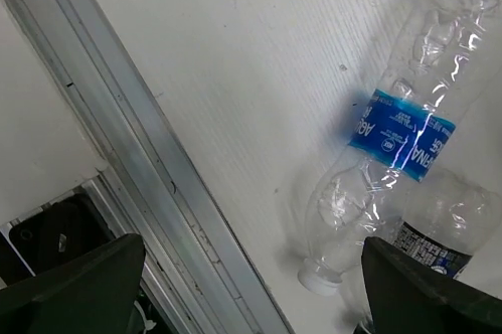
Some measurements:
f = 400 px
(1) how far forward must the claw go to be level with the dark label at (441, 259)
Measure in centimetres. Leave out the unit.
Solution: 6.1
(2) sideways offset the dark label at (441, 259) vs gripper
Measure in centimetres. Leave out the unit. Positive means right.
Solution: 12.8
